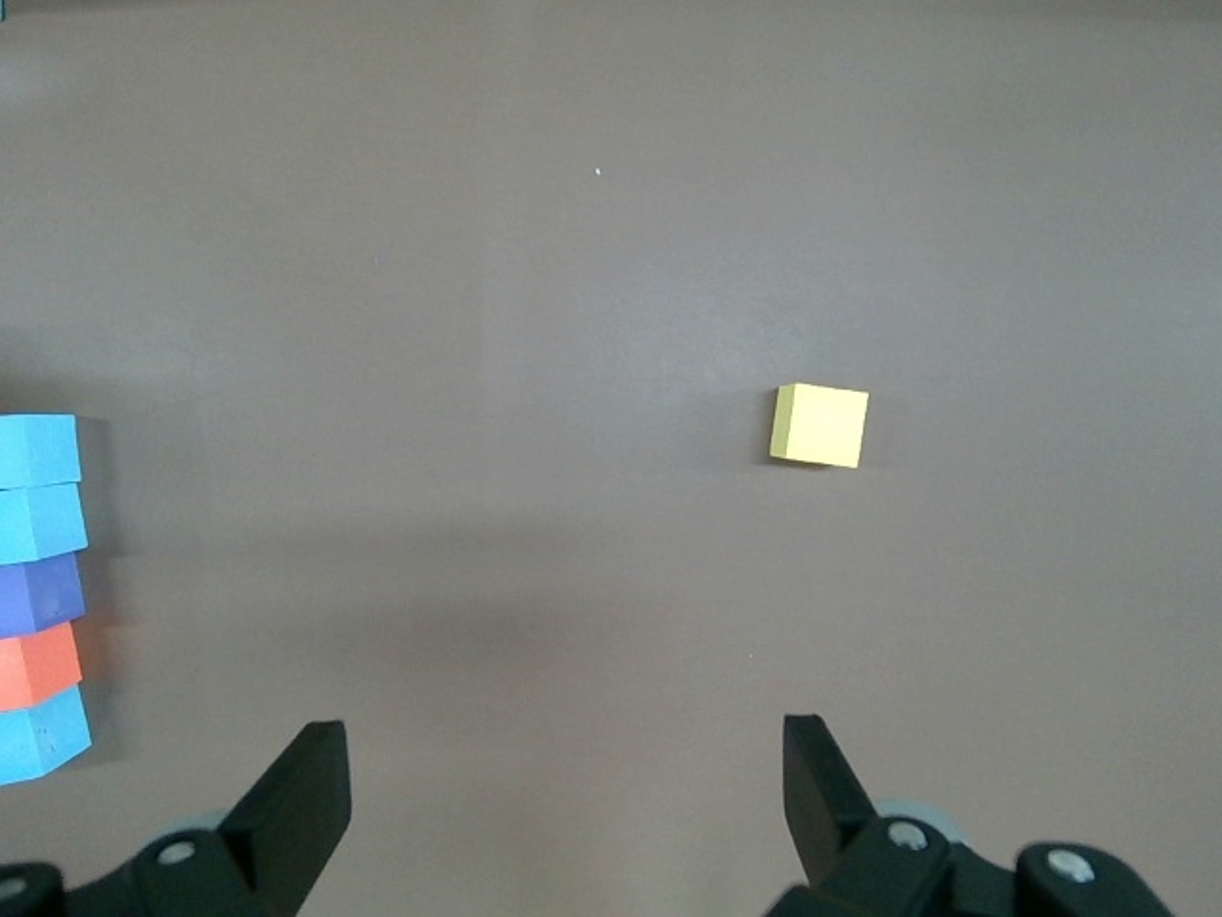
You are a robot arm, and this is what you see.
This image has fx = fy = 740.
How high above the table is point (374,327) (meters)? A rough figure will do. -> It's 0.00 m up.
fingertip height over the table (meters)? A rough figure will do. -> The drop is 0.49 m.
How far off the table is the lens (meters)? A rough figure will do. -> The camera is at 0.65 m.
